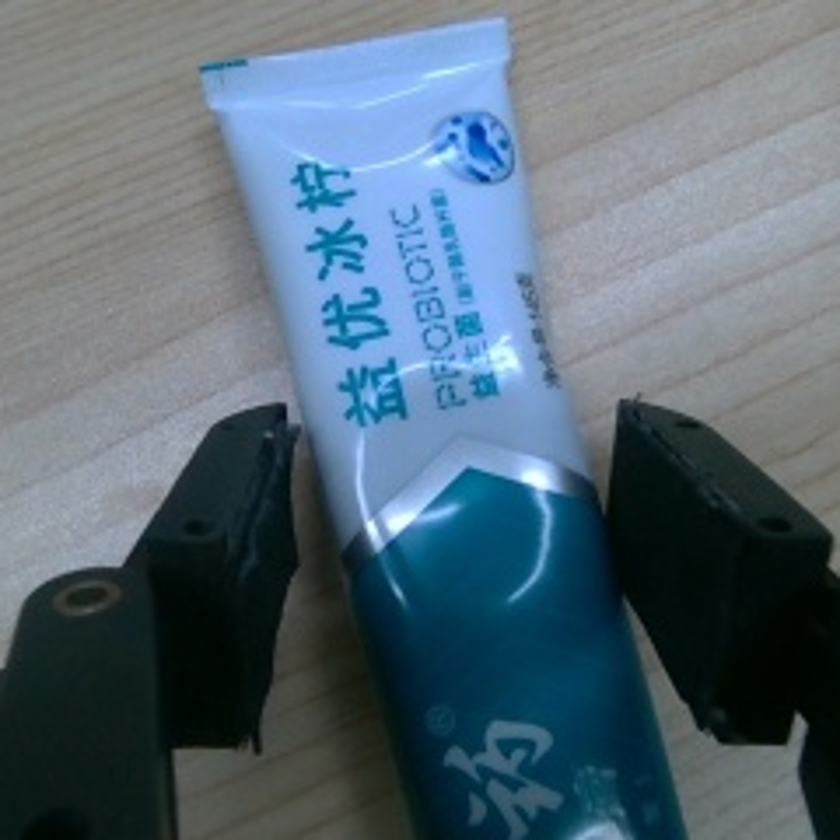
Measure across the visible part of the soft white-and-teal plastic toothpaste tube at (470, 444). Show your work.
Real size ≈ 3.4 cm
Edges: (322, 477), (575, 421)
Size in the image = √((575 − 322)² + (477 − 421)²) = 259 px
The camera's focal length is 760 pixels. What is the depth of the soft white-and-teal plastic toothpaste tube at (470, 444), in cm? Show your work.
Depth = focal length × real size / size in the image = 760 × 3.4 / 259 = 10.0 cm
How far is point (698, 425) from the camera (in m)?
0.084
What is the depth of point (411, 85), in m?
0.111
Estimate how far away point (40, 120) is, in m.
0.123
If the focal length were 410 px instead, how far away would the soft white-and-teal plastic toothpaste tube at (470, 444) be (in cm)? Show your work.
Depth = focal length × real size / size in the image = 410 × 3.4 / 259 = 5.4 cm
